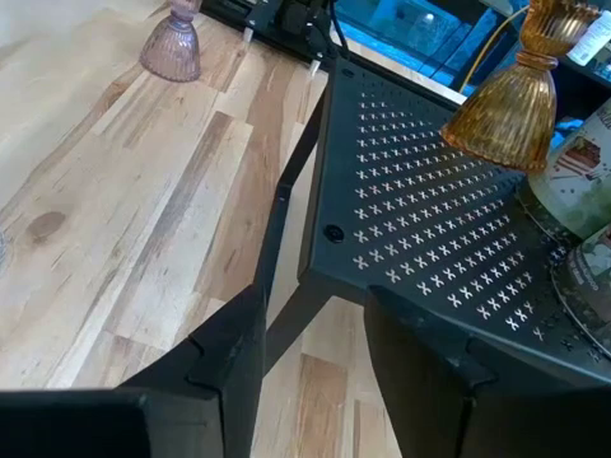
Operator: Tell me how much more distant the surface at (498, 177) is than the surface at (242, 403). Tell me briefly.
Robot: Looks like 22.6 cm.
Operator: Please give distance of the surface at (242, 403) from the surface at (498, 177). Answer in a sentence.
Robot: That's roughly 27.8 cm.
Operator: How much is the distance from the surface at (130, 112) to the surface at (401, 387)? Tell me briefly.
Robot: Best guess: 38.1 cm.
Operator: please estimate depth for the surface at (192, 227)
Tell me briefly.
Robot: 32.7 cm or so.
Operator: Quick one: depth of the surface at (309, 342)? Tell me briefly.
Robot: About 30.6 cm from the camera.
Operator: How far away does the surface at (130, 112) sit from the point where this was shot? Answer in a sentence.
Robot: The depth is 38.4 cm.
